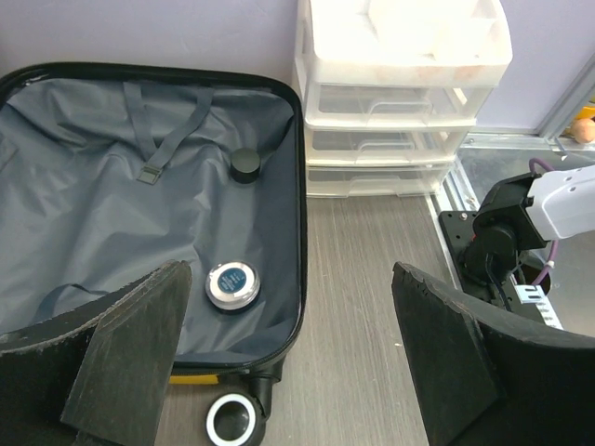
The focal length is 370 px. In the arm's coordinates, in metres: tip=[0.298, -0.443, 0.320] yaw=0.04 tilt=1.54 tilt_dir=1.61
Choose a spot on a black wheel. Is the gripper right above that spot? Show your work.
Black wheel: pixel (236, 423)
Where the gripper would land: (279, 416)
Error right in the image ≈ -0.040 m
Error up in the image ≈ -0.014 m
Image right, in the arm's axes = (cos(yaw), sin(yaw)) = (cos(0.04), sin(0.04)) = (0.999, 0.040)
Image up, in the arm's axes = (-sin(yaw), cos(yaw)) = (-0.040, 0.999)
Move = error right × image right + error up × image up = -0.040 × (0.999, 0.040) + (-0.014) × (-0.040, 0.999) = (-0.039, -0.016) m
Goal = tip + move = (0.298, -0.443) + (-0.039, -0.016) = (0.259, -0.459) m
Length of the move = √((-0.039)² + (-0.016)²) = 0.042 m
Lined up (within 0.02 m)? 0.042 ≥ 0.02, so no
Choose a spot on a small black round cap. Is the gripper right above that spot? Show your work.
Small black round cap: pixel (244, 169)
Where the gripper would land: (279, 416)
Error right in the image ≈ -0.061 m
Error up in the image ≈ 0.326 m
Image right, in the arm's axes = (cos(yaw), sin(yaw)) = (cos(0.04), sin(0.04)) = (0.999, 0.040)
Image up, in the arm's axes = (-sin(yaw), cos(yaw)) = (-0.040, 0.999)
Move = error right × image right + error up × image up = -0.061 × (0.999, 0.040) + 0.326 × (-0.040, 0.999) = (-0.074, 0.323) m
Goal = tip + move = (0.298, -0.443) + (-0.074, 0.323) = (0.224, -0.120) m
Length of the move = √((-0.074)² + 0.323²) = 0.331 m
Lined up (within 0.02 m)? 0.331 ≥ 0.02, so no
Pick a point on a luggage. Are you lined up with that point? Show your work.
Luggage: pixel (118, 186)
Where the gripper would land: (279, 416)
Error right in the image ≈ -0.236 m
Error up in the image ≈ 0.284 m
Image right, in the arm's axes = (cos(yaw), sin(yaw)) = (cos(0.04), sin(0.04)) = (0.999, 0.040)
Image up, in the arm's axes = (-sin(yaw), cos(yaw)) = (-0.040, 0.999)
Move = error right × image right + error up × image up = -0.236 × (0.999, 0.040) + 0.284 × (-0.040, 0.999) = (-0.247, 0.274) m
Goal = tip + move = (0.298, -0.443) + (-0.247, 0.274) = (0.051, -0.169) m
Length of the move = √((-0.247)² + 0.274²) = 0.369 m
Lined up (within 0.02 m)? 0.369 ≥ 0.02, so no
